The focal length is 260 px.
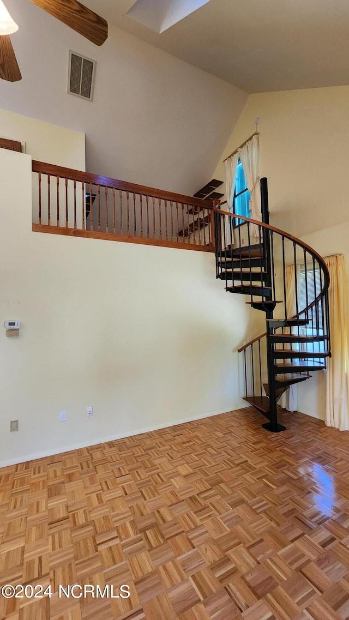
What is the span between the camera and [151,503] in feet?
6.72

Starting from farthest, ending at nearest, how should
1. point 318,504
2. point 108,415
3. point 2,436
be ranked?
point 108,415 → point 2,436 → point 318,504

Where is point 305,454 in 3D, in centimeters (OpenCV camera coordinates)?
(136, 150, 270)

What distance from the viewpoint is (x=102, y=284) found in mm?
3154

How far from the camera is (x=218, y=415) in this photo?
151 inches

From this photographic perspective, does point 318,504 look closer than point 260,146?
Yes

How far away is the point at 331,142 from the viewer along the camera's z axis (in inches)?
118

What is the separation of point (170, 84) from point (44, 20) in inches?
69.2

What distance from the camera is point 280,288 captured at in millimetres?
4180

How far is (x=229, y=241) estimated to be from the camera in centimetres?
487

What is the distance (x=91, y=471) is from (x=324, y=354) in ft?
9.29

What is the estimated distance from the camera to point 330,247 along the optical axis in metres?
3.46

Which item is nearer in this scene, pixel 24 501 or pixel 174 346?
pixel 24 501

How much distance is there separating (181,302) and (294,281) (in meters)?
1.70

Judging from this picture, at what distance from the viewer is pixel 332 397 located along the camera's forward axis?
3354 mm

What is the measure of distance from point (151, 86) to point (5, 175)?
2764 millimetres

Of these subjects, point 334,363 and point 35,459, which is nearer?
point 35,459

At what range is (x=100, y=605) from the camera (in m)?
1.31

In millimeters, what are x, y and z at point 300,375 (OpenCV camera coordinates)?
(1719, 899, 3541)

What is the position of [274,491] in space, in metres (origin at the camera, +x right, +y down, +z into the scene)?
(0.82, 1.48, 2.13)

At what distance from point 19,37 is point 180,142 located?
2644mm

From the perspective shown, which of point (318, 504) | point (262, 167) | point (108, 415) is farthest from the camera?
point (262, 167)

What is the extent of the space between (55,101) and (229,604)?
18.0 feet
